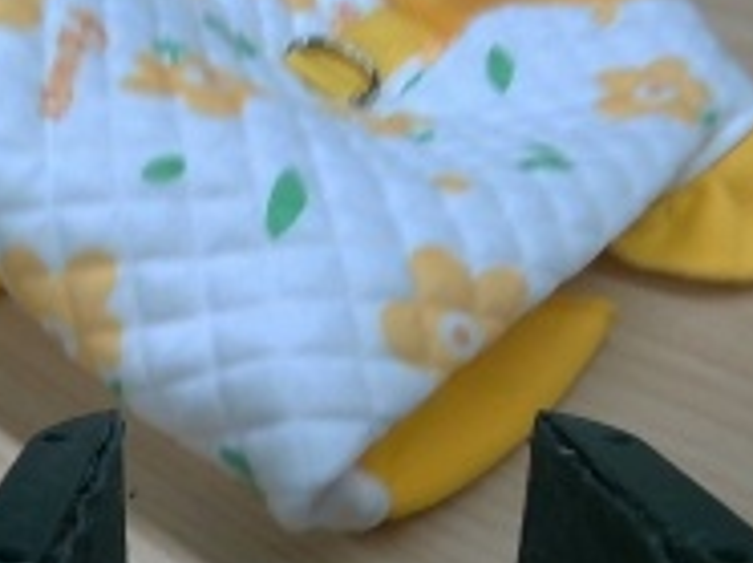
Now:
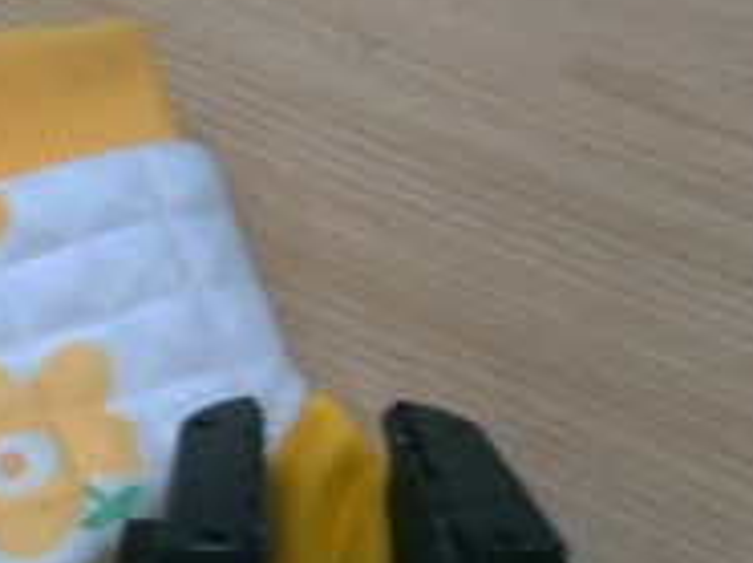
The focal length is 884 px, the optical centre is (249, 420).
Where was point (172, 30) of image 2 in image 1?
hidden
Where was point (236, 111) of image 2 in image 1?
hidden
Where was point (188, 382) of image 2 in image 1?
[587, 234]
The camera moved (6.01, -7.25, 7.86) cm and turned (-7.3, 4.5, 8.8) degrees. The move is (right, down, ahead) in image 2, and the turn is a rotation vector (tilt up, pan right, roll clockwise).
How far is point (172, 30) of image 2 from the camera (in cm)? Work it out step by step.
Match in image 1: hidden, so can't triangulate
Depth ≈ 16.6 cm
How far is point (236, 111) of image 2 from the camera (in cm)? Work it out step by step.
Match in image 1: hidden, so can't triangulate
Depth ≈ 15.4 cm
